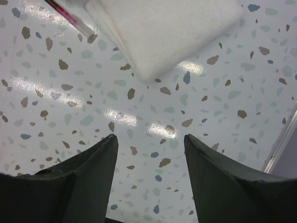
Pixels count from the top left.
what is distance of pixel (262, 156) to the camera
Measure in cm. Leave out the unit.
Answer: 35.7
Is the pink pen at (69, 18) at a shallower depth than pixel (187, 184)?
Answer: Yes
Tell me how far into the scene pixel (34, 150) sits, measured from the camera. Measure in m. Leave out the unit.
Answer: 0.352
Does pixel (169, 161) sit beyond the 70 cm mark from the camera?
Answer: No
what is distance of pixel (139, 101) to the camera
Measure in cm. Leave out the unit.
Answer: 33.2
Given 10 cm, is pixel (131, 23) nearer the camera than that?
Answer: No
